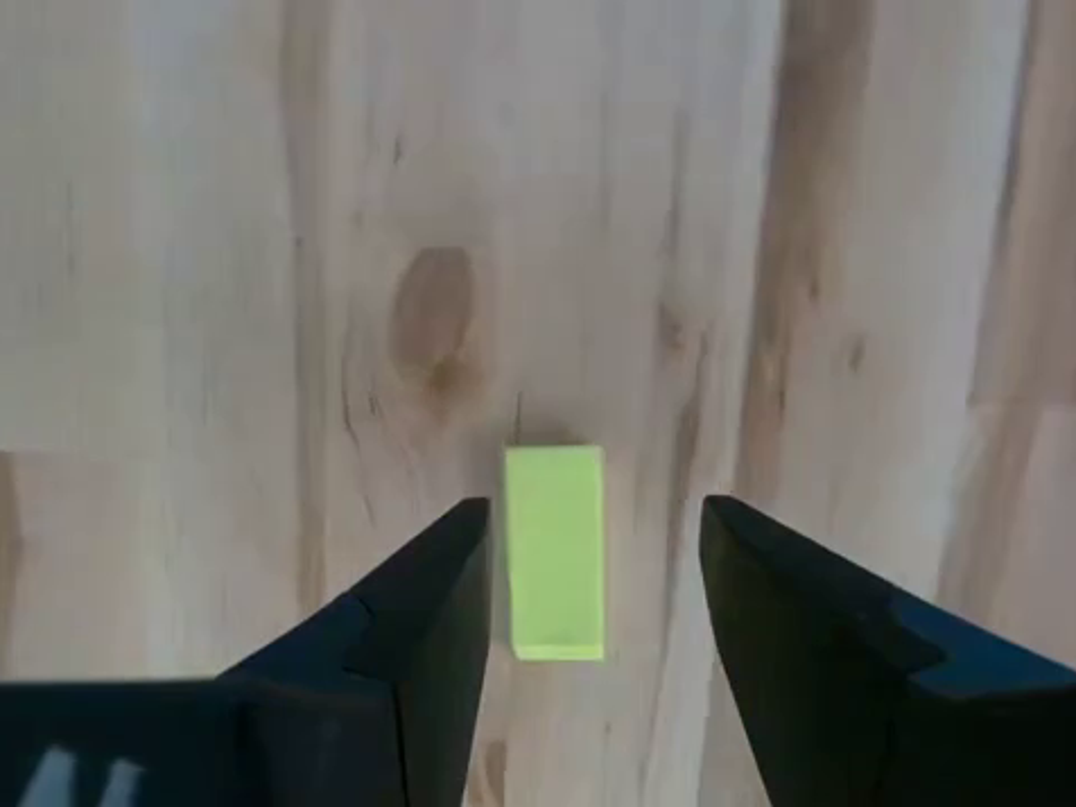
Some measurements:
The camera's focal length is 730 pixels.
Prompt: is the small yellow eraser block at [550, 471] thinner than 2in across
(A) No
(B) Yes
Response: B

